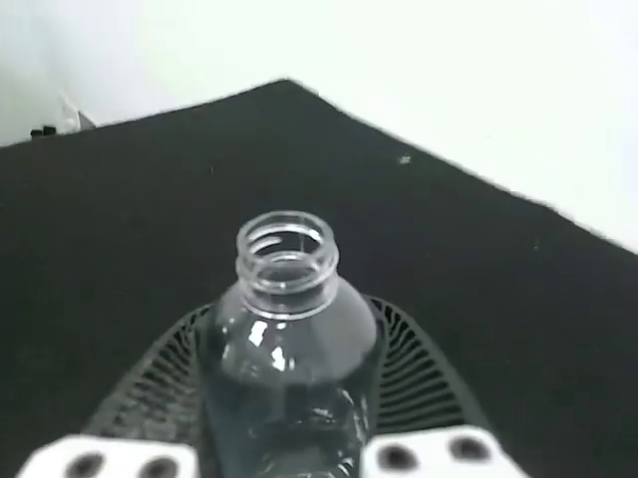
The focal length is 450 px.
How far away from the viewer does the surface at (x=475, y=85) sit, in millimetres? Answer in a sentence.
Looking through the camera, the surface at (x=475, y=85) is about 384 mm away.
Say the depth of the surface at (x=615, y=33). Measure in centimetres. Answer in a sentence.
Measured from the camera, the surface at (x=615, y=33) is 30.4 cm away.
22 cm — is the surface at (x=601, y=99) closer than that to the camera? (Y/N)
N.
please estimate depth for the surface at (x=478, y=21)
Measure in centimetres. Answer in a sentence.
The surface at (x=478, y=21) appears at a camera distance of 35.6 cm.
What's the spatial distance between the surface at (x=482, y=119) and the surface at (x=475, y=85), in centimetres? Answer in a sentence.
The surface at (x=482, y=119) and the surface at (x=475, y=85) are 3.0 cm apart.
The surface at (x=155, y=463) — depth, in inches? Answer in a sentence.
The camera is separated from the surface at (x=155, y=463) by 2.9 in.
